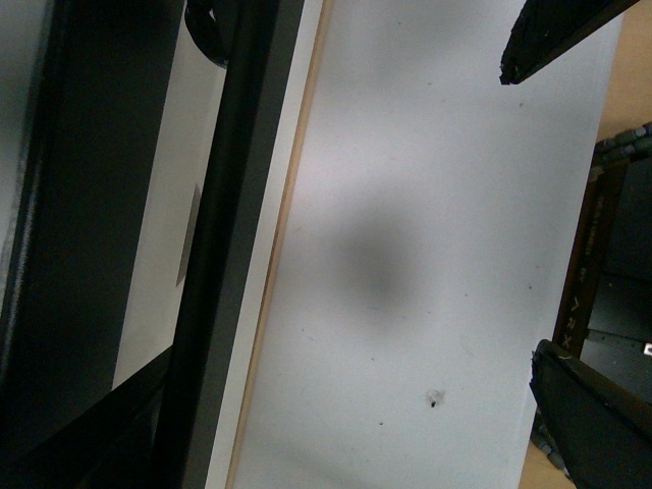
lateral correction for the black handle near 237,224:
left
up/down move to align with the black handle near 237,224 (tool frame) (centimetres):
3.8 up
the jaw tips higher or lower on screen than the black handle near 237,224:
lower
